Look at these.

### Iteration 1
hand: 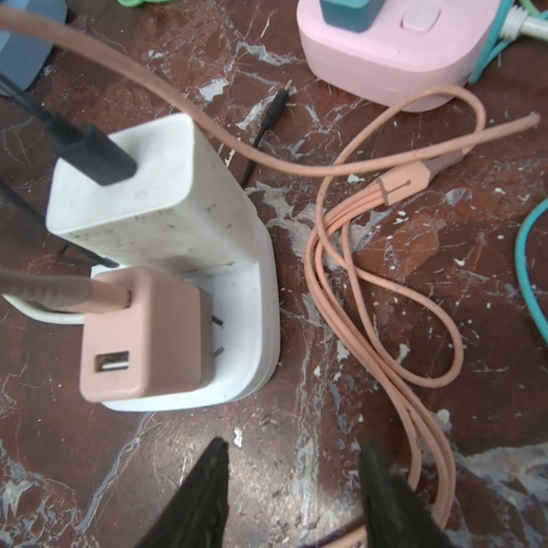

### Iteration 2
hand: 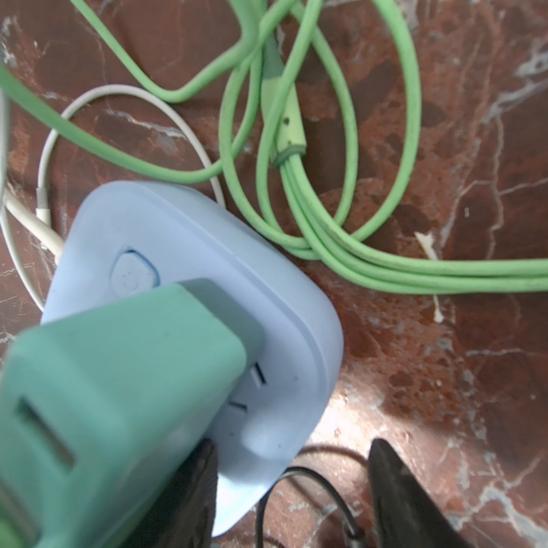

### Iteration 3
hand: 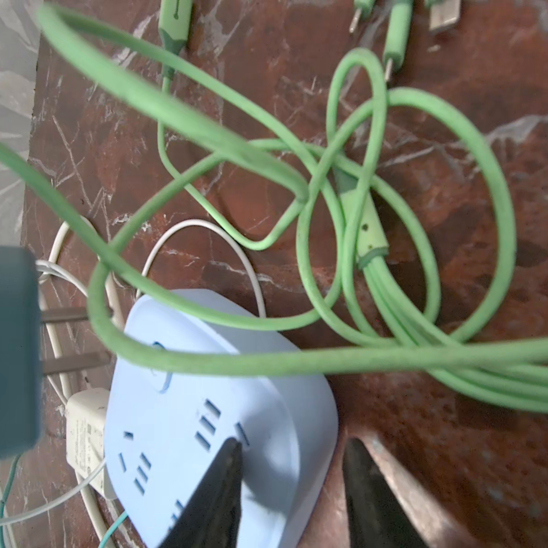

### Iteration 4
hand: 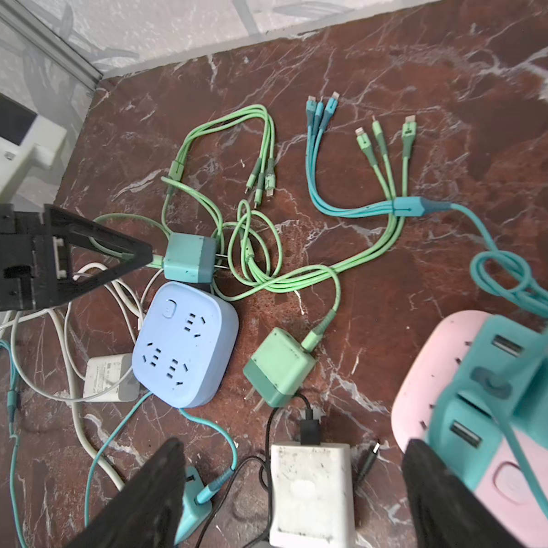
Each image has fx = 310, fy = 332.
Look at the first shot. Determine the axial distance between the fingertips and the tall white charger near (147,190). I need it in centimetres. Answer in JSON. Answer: {"estimate_cm": 3.4}
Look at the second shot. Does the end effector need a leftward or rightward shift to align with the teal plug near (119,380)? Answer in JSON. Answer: {"estimate": "left"}
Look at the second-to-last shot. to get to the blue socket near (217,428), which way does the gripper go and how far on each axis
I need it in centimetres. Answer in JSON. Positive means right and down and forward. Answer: {"right_cm": -2.3, "down_cm": 0.0, "forward_cm": 0.8}
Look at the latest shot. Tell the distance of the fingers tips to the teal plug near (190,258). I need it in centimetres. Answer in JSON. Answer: {"estimate_cm": 23.2}
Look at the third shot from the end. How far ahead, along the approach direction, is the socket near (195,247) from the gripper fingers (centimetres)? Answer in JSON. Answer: {"estimate_cm": 1.8}
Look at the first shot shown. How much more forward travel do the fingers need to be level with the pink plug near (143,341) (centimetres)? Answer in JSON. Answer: {"estimate_cm": 1.7}
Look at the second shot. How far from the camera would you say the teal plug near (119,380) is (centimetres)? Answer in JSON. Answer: {"estimate_cm": 5.0}
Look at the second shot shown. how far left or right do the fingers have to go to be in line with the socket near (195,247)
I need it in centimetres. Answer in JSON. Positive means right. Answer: {"right_cm": -2.5}
